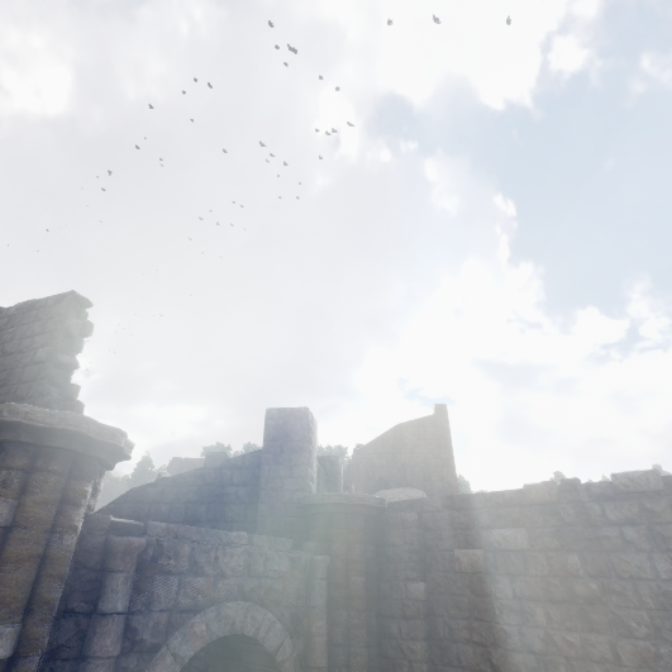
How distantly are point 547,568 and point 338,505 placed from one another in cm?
435

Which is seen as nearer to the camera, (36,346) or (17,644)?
(17,644)

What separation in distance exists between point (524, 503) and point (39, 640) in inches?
328

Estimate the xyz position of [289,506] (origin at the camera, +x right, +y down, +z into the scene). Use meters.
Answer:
(-1.27, 4.53, 10.44)

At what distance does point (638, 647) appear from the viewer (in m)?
6.52

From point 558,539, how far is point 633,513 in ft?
4.38

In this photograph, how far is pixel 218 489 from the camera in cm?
1123

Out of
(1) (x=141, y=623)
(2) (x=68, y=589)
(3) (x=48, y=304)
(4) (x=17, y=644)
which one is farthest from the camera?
(3) (x=48, y=304)

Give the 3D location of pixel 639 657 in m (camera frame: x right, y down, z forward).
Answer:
(4.69, 5.03, 6.46)

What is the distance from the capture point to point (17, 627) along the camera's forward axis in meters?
4.25

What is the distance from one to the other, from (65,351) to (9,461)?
4501mm

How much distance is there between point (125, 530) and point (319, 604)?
453 cm

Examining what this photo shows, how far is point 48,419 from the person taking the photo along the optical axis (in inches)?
199

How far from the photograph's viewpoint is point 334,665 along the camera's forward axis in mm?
8120

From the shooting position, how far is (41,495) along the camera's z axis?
15.9 feet

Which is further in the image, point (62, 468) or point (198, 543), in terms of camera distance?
point (198, 543)

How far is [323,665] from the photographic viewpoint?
7758mm

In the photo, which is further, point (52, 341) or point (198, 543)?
point (52, 341)

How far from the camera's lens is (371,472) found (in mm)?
42422

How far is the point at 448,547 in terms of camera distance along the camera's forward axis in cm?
904

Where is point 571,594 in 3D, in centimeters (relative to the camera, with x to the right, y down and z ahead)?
(416, 463, 735)

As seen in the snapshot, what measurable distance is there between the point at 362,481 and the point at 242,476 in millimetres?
32789

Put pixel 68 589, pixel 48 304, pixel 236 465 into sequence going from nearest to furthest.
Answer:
pixel 68 589 → pixel 48 304 → pixel 236 465
